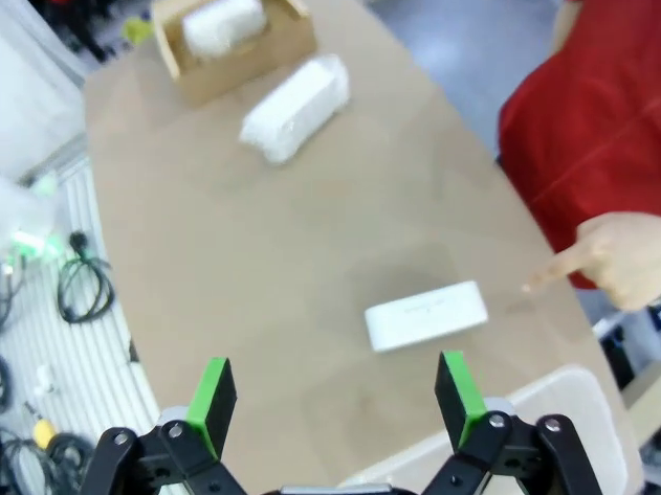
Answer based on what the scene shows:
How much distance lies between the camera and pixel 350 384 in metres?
0.459

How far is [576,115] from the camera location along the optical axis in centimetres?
41.4

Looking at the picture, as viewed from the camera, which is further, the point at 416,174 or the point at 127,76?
the point at 127,76

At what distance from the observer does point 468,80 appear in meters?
1.635

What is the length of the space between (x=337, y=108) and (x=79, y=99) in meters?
1.832

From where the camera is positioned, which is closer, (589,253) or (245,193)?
(589,253)

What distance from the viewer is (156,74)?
0.642 metres

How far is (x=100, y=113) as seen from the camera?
24.92 inches

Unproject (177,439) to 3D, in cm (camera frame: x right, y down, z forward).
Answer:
(-4.2, 5.2, 8.9)

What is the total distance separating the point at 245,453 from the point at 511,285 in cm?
42.1

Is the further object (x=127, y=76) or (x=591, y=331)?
(x=127, y=76)

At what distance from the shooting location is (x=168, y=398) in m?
0.471

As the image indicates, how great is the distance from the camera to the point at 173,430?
3.60 inches

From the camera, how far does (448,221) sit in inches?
19.92

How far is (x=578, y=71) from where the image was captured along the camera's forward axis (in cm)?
38.5

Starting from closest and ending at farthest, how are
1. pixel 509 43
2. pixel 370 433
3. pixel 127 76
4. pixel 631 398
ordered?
1. pixel 370 433
2. pixel 127 76
3. pixel 631 398
4. pixel 509 43

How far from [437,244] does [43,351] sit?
823 mm

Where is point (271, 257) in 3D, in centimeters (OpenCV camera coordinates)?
(-8.0, 1.4, 51.5)

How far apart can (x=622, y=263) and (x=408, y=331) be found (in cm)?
23.4

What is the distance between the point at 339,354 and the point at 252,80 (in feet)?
1.546

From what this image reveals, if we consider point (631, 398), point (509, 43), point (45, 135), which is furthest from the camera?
point (509, 43)

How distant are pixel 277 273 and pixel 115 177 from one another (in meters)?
0.347

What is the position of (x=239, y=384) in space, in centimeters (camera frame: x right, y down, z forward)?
(-12.0, 18.0, 47.0)
